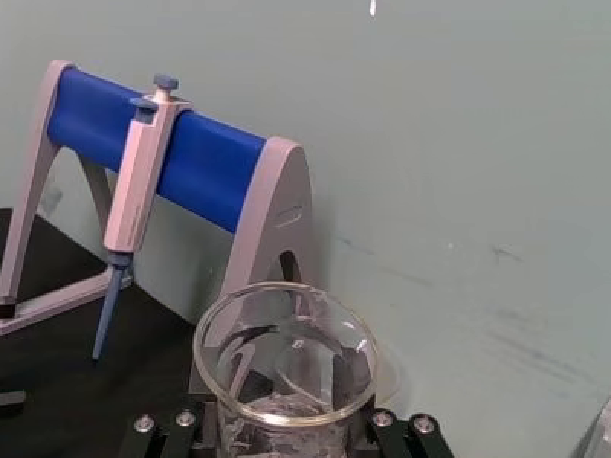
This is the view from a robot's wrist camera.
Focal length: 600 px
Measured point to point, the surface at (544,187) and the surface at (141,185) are 275 mm apart.
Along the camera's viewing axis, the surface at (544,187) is 383 mm out.
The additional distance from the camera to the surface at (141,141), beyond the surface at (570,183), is 56 mm.
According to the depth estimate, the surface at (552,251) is 392 mm from the camera.
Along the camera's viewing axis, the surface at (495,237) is 413 mm out.
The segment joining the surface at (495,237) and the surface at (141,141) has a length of 256 mm.
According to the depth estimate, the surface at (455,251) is 436 mm from the camera.
